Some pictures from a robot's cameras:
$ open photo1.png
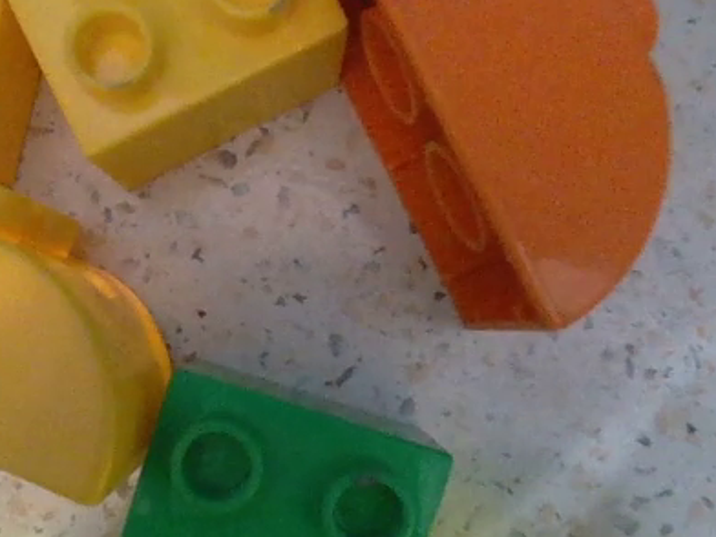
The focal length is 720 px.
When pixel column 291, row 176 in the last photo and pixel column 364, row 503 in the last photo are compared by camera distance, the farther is pixel column 291, row 176 in the last photo.
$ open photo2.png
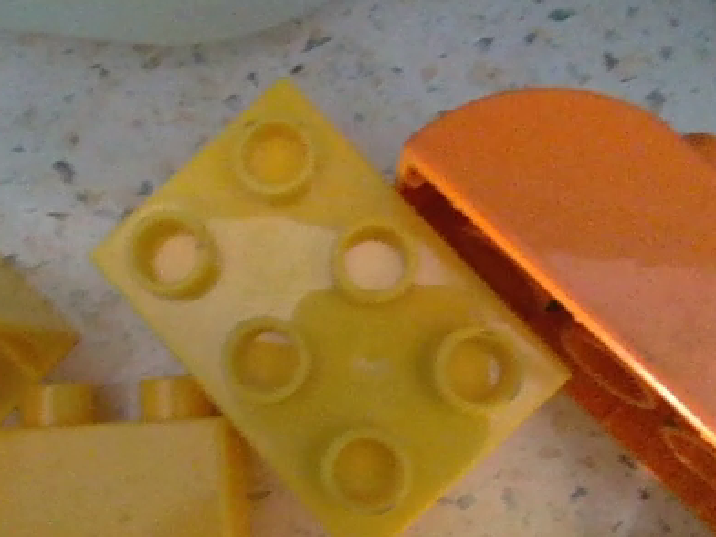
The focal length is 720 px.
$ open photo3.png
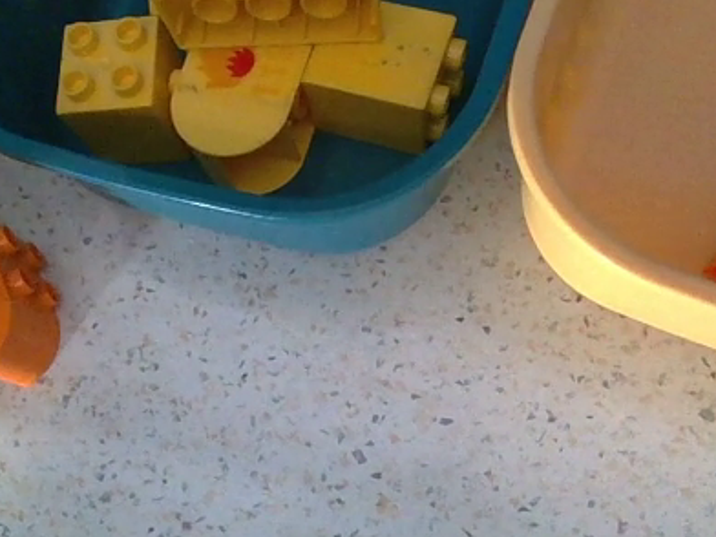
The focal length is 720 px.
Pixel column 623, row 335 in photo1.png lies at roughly 10 centimeters from the camera.
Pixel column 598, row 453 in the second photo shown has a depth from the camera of 10 centimeters.
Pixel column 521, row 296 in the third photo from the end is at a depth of 7 centimeters.
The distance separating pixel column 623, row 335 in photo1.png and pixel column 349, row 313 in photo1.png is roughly 4 centimeters.
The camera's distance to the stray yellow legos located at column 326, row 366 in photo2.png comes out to 8 centimeters.
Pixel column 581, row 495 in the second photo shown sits 10 centimeters from the camera.
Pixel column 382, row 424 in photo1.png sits 8 centimeters from the camera.
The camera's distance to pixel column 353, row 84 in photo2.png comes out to 10 centimeters.
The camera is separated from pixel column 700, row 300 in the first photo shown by 10 centimeters.
